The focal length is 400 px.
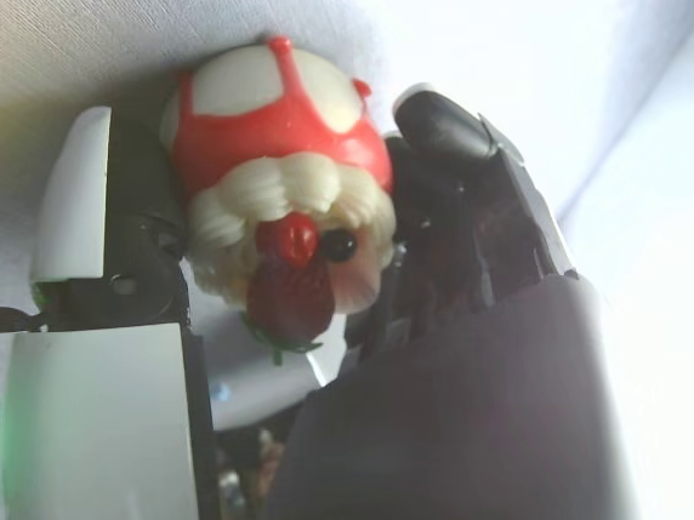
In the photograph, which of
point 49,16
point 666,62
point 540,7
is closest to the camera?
point 49,16

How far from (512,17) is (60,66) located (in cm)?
13.7

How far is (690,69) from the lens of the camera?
0.201m

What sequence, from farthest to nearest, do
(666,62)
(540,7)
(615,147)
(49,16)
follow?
(615,147) > (666,62) > (540,7) > (49,16)

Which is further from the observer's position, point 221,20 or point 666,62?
point 666,62

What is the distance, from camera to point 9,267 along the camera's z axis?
0.492 feet

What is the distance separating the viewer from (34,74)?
97 millimetres

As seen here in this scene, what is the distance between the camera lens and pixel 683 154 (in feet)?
0.769

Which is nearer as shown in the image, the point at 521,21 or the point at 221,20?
the point at 221,20

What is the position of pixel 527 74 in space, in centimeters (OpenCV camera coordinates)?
(7.8, -8.1, 17.0)

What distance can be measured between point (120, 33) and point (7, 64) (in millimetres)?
24

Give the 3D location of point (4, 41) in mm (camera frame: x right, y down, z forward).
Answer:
(-72, -46, 89)

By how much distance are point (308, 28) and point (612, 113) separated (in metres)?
0.214

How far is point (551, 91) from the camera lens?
0.620 feet

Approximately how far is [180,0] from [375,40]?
0.184 ft

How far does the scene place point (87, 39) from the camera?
95 mm

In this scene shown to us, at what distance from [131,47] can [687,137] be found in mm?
286

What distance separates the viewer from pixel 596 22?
0.158 m

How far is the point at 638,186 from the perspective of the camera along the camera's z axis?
0.284m

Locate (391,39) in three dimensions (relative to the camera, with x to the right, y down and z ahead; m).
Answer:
(0.014, -0.069, 0.127)

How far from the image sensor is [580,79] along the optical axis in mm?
190

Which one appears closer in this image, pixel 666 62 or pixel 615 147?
pixel 666 62

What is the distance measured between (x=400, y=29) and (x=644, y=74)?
0.174 metres
